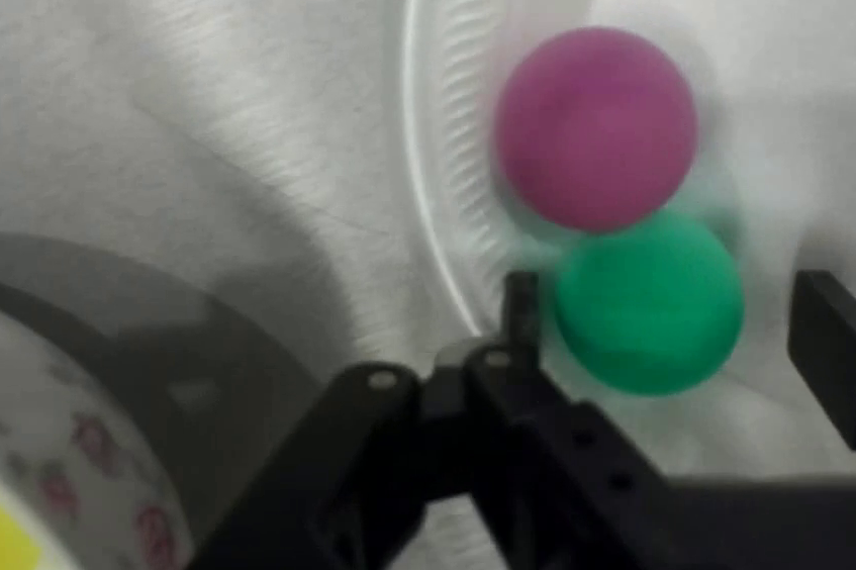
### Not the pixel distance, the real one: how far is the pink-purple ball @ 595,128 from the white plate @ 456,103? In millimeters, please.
~39 millimeters

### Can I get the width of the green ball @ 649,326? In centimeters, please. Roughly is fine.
~4 centimeters

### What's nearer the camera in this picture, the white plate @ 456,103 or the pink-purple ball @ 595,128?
The pink-purple ball

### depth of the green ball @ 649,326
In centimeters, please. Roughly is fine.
~15 centimeters

